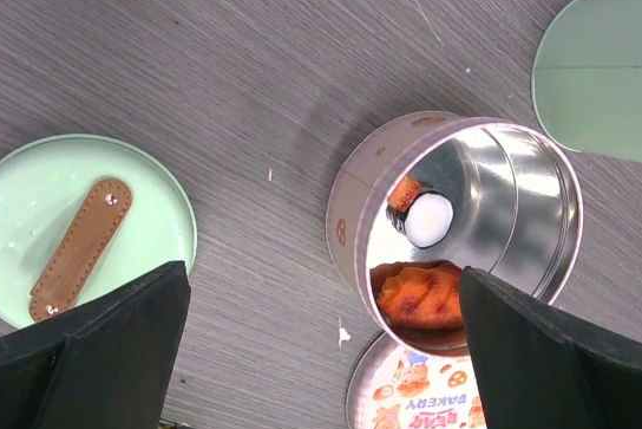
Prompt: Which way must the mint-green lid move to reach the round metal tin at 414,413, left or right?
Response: right

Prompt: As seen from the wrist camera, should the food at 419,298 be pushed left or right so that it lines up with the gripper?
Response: left

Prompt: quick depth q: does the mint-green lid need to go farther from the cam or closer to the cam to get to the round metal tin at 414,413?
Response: farther

